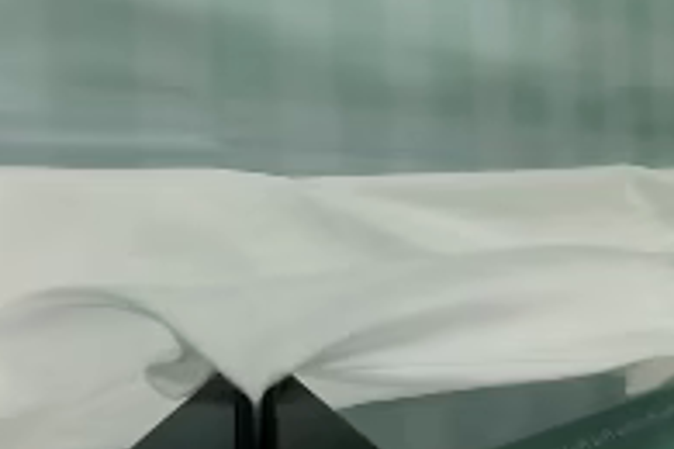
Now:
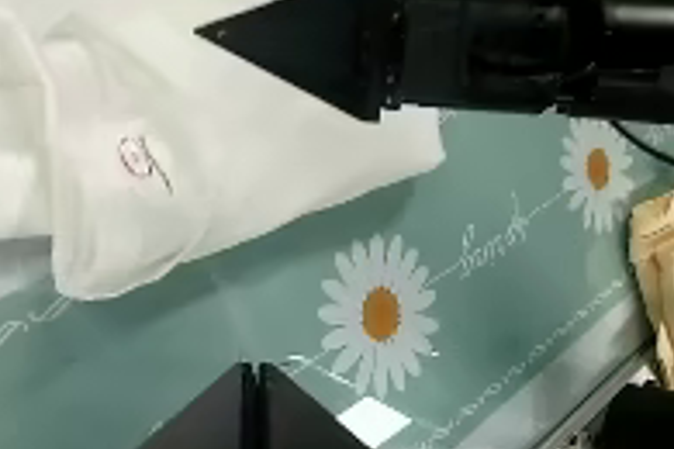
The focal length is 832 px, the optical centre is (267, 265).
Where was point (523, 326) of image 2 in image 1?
out of view
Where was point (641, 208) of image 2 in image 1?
out of view
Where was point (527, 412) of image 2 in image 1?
out of view
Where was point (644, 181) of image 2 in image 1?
out of view
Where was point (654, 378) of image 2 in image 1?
out of view
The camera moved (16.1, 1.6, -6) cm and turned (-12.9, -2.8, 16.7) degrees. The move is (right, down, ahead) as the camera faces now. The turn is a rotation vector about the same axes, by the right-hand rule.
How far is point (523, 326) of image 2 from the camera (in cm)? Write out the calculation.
Same point in image 1: out of view, so can't triangulate
Depth by eye ≈ 70.7 cm
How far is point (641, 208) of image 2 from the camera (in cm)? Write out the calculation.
Same point in image 1: out of view, so can't triangulate
Depth by eye ≈ 79.8 cm
